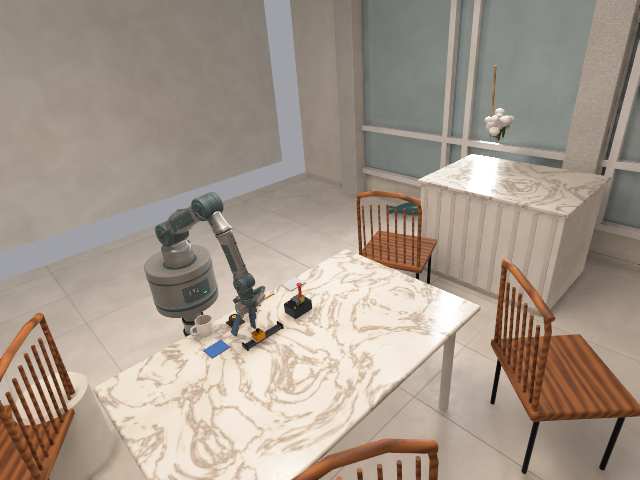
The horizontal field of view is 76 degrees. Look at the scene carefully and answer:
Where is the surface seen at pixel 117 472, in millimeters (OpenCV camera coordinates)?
(-1092, 1253, 2217)

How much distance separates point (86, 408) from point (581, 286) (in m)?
3.615

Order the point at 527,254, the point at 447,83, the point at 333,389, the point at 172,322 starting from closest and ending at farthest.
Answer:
the point at 333,389 < the point at 527,254 < the point at 172,322 < the point at 447,83

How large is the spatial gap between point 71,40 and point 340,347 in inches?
190.05

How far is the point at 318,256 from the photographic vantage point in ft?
13.562

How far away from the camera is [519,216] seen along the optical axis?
2.918 metres

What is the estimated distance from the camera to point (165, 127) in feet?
18.469

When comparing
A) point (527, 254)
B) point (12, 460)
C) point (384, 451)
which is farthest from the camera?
point (527, 254)

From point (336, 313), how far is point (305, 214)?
3061mm

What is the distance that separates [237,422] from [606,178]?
318.7 centimetres

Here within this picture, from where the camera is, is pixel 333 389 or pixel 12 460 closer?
pixel 333 389

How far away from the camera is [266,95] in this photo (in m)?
6.585

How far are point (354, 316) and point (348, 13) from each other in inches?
145.79

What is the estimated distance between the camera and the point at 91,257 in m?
4.469

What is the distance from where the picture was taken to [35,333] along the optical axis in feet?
10.988

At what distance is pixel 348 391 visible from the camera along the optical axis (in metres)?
1.658

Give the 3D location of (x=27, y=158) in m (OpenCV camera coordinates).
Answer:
(-3.316, -0.924, 4.663)

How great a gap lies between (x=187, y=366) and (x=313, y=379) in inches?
22.89

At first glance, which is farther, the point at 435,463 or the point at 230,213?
the point at 230,213

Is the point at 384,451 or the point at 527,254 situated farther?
the point at 527,254

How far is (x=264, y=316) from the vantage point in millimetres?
2131

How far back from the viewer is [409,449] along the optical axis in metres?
1.125

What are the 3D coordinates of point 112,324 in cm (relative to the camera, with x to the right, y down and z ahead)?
(-170.6, 69.5, 338.2)
